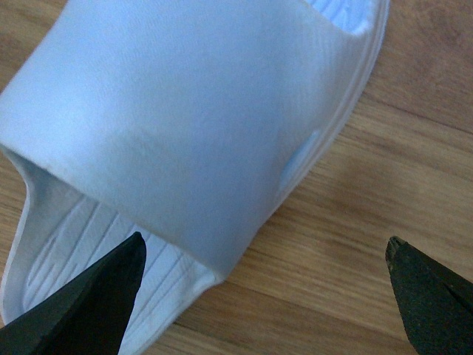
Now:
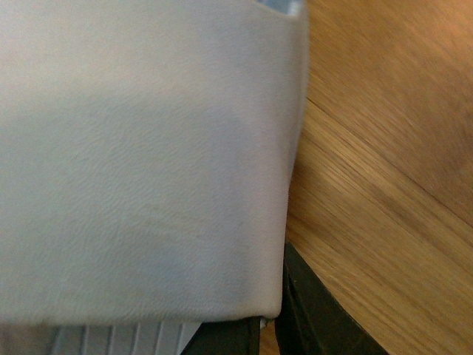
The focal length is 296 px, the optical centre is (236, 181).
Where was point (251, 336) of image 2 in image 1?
on the gripper
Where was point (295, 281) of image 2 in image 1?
on the gripper
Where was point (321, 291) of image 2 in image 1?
on the gripper
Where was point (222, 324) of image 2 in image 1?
on the gripper
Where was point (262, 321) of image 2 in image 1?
on the gripper
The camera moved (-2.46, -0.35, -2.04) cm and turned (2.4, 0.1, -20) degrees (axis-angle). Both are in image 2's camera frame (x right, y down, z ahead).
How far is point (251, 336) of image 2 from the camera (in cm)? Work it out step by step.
Same point in image 1: it moves with the camera, so can't triangulate
Depth by eye ~ 5.7 cm
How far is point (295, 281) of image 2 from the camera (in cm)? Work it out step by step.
Same point in image 1: it moves with the camera, so can't triangulate
Depth by eye ~ 7.1 cm
